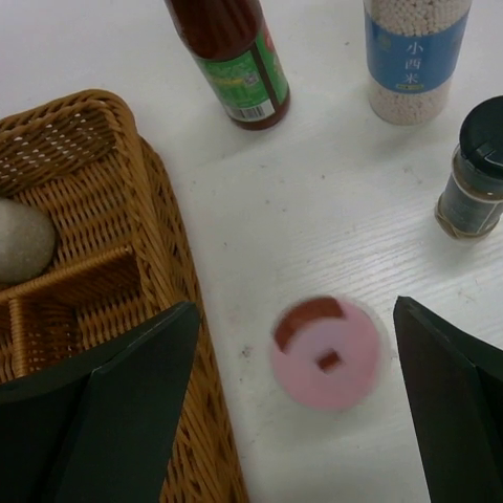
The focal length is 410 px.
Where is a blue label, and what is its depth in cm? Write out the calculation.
Position in the image: (410, 65)
Opposite edges: (367, 51), (458, 53)
Size in pixels = sqrt((458 - 367)^2 + (53 - 51)^2) = 91 px
True size ≈ 5.4 cm
Distance from the camera = focal length * true size / size in pixels = 410 * 5.4 / 91 = 24.3 cm
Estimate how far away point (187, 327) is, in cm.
13.6
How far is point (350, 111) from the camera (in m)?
0.315
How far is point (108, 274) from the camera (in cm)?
26.8
